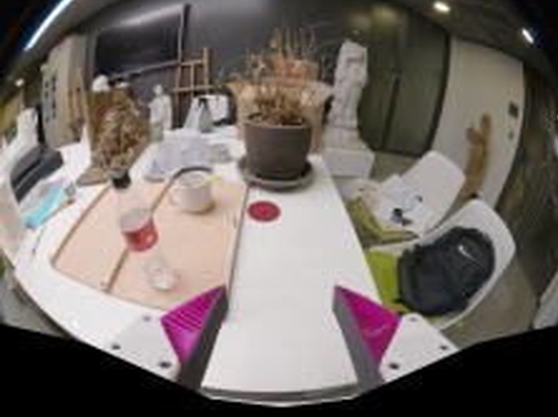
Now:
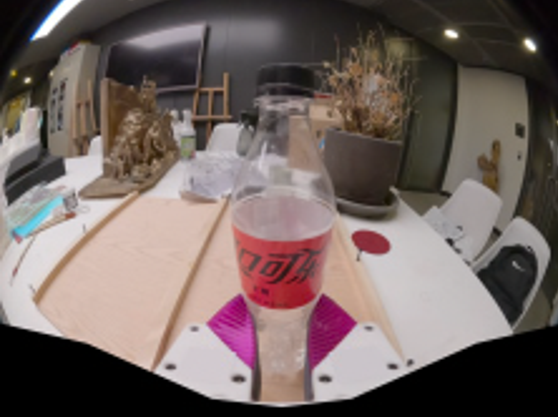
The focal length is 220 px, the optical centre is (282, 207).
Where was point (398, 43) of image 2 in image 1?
[387, 12]
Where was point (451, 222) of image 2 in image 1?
[411, 191]
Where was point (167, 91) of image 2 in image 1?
[151, 68]
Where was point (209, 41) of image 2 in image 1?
[189, 18]
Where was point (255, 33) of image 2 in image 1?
[233, 7]
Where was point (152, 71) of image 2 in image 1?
[136, 52]
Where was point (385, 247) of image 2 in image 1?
[274, 216]
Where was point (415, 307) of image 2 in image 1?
[267, 266]
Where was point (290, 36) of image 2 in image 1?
[268, 7]
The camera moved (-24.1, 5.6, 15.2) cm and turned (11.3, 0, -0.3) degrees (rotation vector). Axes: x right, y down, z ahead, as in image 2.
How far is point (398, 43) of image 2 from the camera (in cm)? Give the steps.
Same point in image 1: (387, 12)
Lens distortion: too large to triangulate
Depth by eye ≈ 218.9 cm
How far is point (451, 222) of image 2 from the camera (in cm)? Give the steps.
Same point in image 1: (411, 191)
Lens distortion: too large to triangulate
Depth by eye ≈ 107.8 cm
